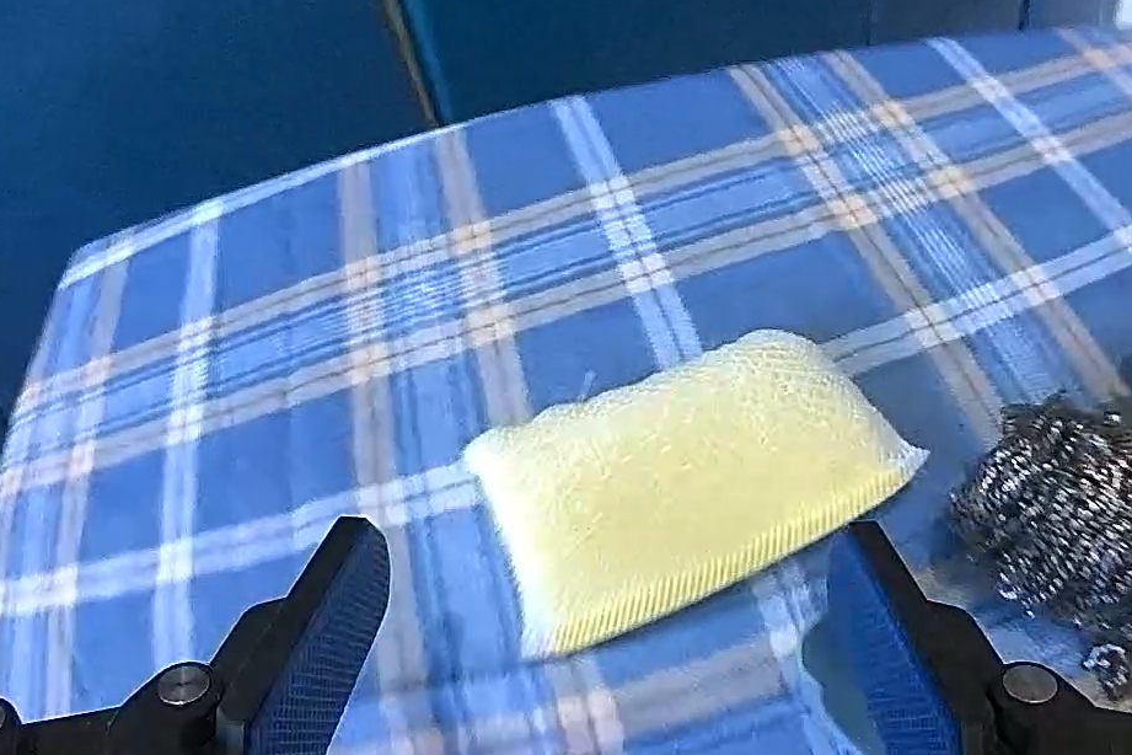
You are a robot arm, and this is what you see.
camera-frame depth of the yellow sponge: 154mm
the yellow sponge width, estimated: 49mm
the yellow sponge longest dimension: 85mm
